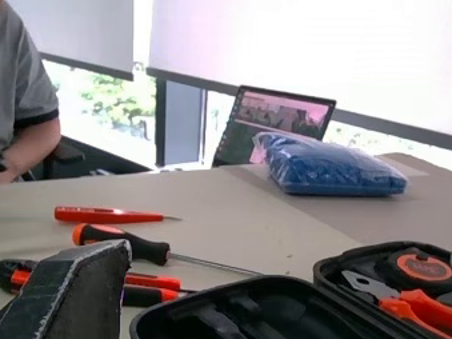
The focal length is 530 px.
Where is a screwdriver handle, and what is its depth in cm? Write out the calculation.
Location: (150, 252)
Endpoints: (75, 230), (168, 254)
Span in pixels = √((168 − 75)² + (254 − 230)²) = 96 px
Real span ≈ 8.8 cm
Distance = focal length × real span / span in pixels = 530 × 8.8 / 96 = 48.6 cm
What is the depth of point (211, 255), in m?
0.49
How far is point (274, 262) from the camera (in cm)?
48.6
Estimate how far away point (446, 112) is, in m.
0.98
